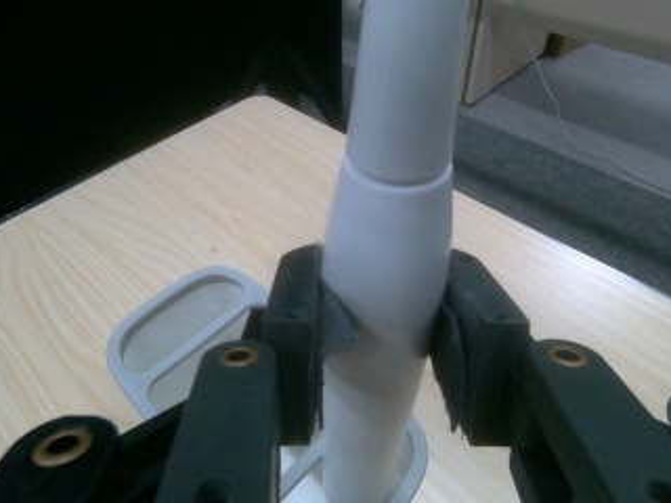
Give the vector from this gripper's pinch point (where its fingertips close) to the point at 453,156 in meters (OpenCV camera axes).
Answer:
(0.384, -0.322, 1.399)

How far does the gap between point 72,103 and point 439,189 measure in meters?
0.97

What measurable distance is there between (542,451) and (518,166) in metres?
1.53

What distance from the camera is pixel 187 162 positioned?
18.95 inches

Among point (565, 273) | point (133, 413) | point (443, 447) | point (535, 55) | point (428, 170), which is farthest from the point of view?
point (535, 55)

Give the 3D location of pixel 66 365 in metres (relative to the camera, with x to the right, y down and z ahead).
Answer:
(-0.196, 0.083, 0.328)

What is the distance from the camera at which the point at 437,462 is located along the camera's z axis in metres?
0.28

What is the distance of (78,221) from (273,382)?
436mm

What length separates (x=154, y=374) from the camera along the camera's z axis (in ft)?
0.65

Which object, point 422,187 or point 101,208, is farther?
point 101,208

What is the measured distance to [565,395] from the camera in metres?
0.06

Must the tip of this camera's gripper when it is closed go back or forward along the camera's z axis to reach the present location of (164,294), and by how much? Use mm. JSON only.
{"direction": "forward", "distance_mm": 115}

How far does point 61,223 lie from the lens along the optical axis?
428mm

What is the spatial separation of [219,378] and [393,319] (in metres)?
0.04

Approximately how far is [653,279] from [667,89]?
94.7 centimetres

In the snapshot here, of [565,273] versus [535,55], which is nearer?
[565,273]

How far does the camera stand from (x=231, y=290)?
23.5cm

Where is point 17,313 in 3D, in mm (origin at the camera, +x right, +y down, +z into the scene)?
(-255, 50, 361)

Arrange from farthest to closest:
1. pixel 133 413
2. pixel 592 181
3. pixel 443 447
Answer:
pixel 592 181
pixel 133 413
pixel 443 447

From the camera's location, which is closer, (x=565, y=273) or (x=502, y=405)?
(x=502, y=405)

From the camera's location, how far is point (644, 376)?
30.6 centimetres

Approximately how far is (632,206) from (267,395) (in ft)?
5.05

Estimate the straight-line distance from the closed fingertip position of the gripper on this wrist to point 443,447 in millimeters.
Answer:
212

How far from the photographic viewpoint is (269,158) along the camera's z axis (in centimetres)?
48.1

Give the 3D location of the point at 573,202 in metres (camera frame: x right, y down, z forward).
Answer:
(0.702, -0.145, 1.344)

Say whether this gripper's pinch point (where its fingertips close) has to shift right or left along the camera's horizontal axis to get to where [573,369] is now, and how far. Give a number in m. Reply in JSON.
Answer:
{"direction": "right", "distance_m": 0.026}

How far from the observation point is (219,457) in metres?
0.05
